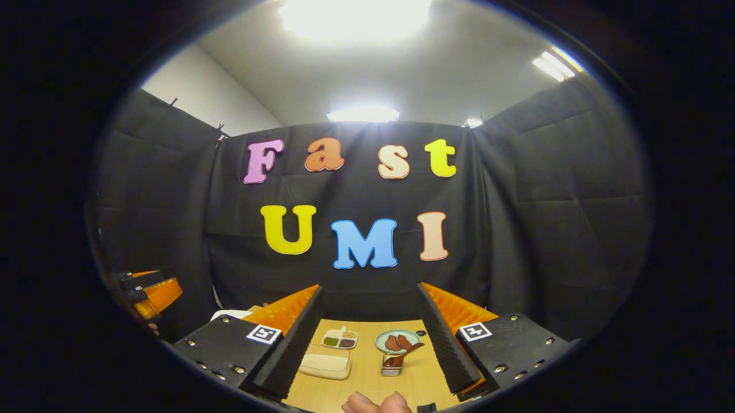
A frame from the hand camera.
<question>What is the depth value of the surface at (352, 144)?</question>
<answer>That's 101.2 centimeters.</answer>
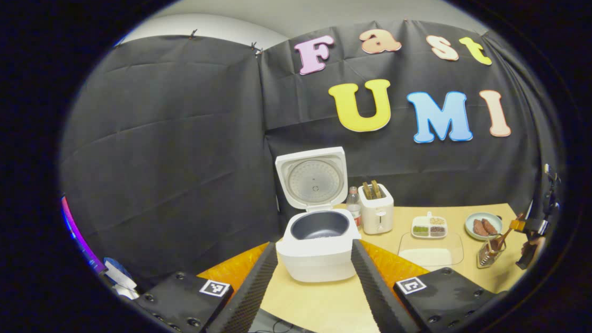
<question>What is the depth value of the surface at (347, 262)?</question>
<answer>That's 38.8 centimeters.</answer>
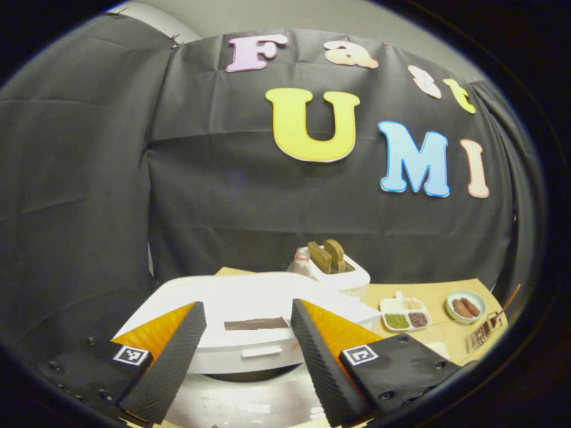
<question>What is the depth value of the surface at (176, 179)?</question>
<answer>That's 61.3 centimeters.</answer>
